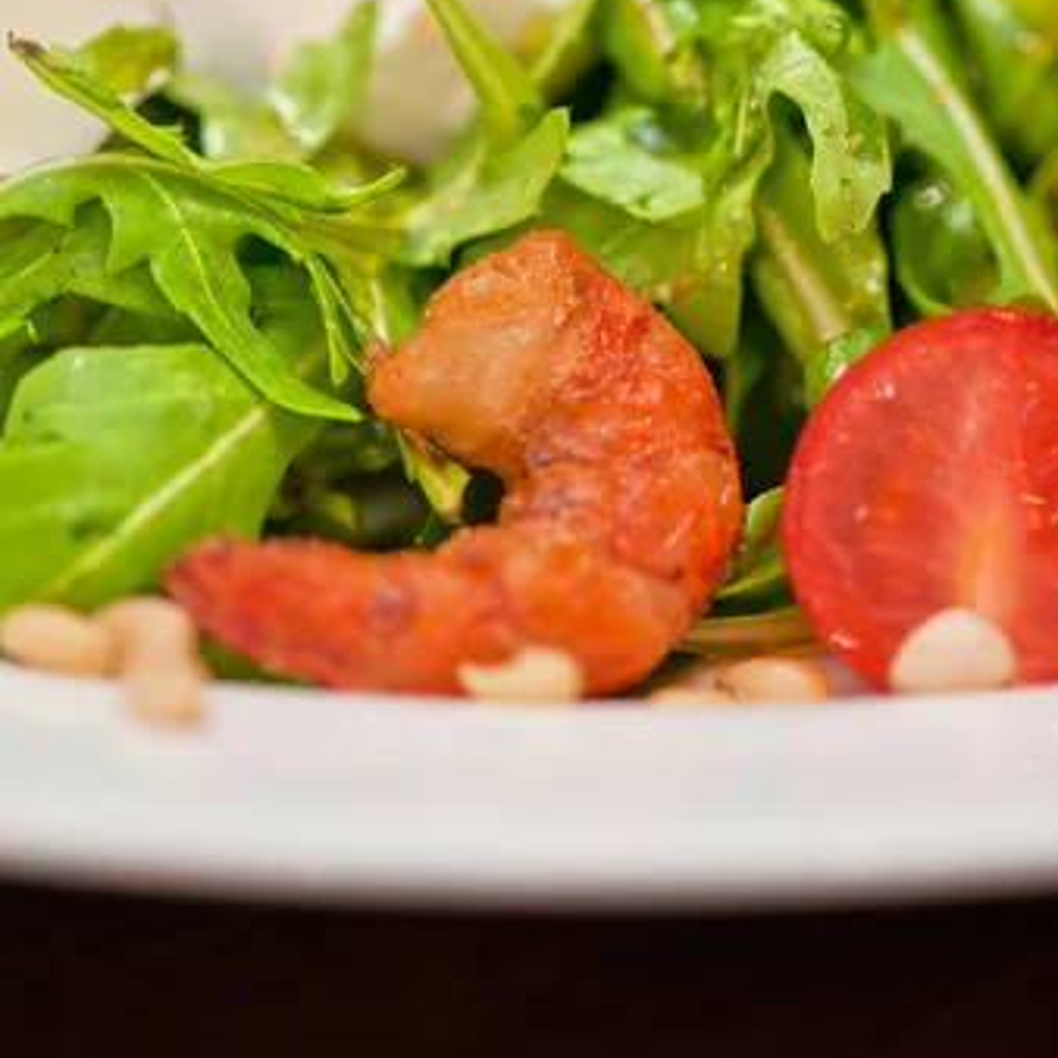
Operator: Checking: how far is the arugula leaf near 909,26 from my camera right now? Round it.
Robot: 0.24 m
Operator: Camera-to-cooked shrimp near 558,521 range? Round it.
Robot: 0.19 m
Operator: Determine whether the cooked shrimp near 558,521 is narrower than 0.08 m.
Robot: yes
